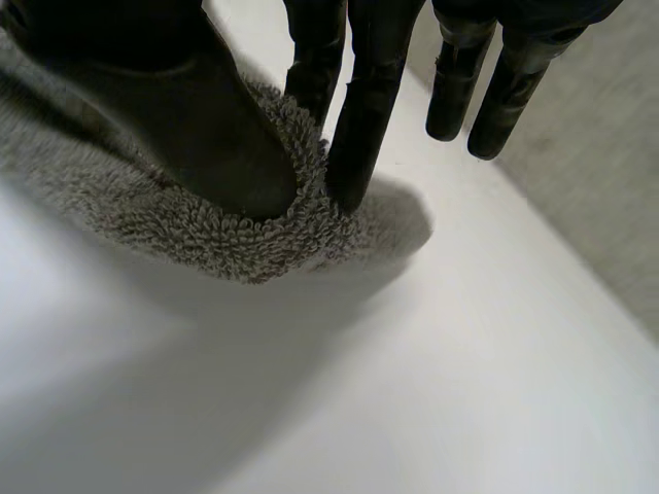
(1) How far away from the viewer does the spot at pixel column 578, row 184 sit?
A. 594mm
B. 275mm
Solution: A. 594mm
(2) In this picture, how far from the camera is the spot at pixel column 629, row 340?
A. 1061mm
B. 4412mm
C. 2164mm
D. 520mm
Solution: D. 520mm
(3) Which has the larger distance to the camera, the spot at pixel column 497, row 165 or the spot at pixel column 570, row 303?
A. the spot at pixel column 570, row 303
B. the spot at pixel column 497, row 165
Solution: B. the spot at pixel column 497, row 165
(4) How far back from the lens is the spot at pixel column 557, row 115?
A. 594mm
B. 318mm
C. 170mm
Solution: A. 594mm
